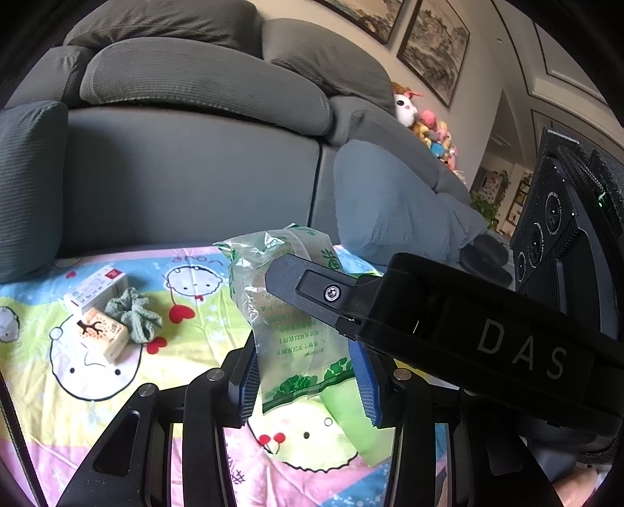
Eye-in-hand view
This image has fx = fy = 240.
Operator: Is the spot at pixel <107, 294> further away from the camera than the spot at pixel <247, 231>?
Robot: Nope
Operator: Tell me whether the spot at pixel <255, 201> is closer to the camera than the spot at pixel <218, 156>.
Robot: Nope
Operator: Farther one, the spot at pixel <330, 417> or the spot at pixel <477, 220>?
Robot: spot at pixel <477, 220>
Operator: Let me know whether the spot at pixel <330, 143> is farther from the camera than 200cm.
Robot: Nope
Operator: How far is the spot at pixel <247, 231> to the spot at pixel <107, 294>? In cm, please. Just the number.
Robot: 40.6
